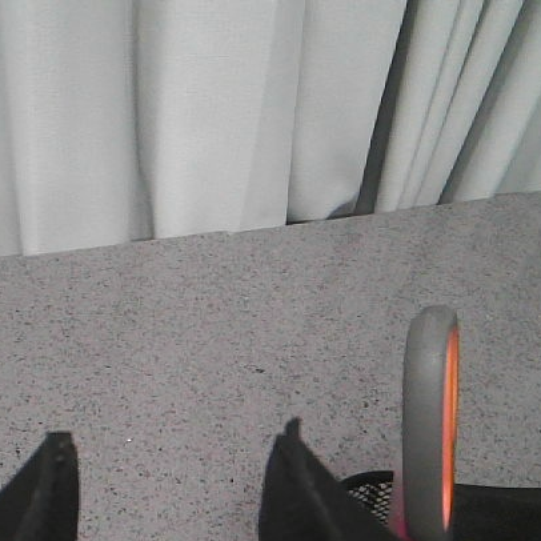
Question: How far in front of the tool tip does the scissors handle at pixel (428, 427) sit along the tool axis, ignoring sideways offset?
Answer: The fingertips would draw level with the scissors handle at pixel (428, 427) after a forward move of 1.9 cm.

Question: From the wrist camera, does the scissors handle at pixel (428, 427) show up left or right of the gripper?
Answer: With the gripper as reference, the scissors handle at pixel (428, 427) sits to the right.

